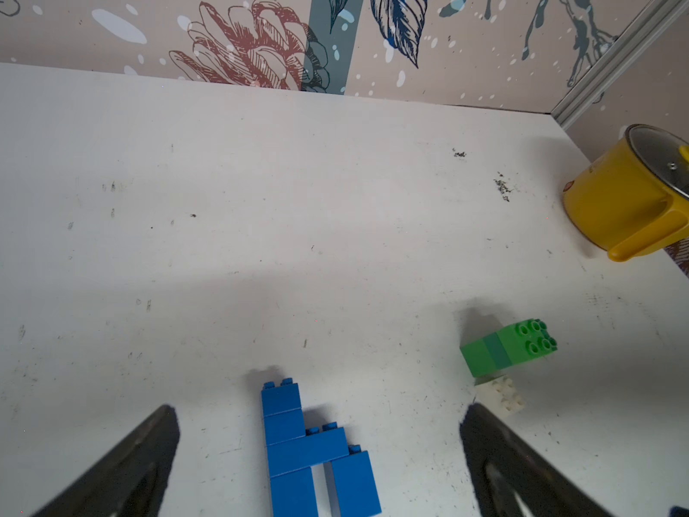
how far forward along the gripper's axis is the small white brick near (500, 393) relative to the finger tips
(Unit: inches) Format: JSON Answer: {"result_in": 6}
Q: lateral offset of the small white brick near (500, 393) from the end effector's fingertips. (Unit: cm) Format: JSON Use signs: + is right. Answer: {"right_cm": 19}
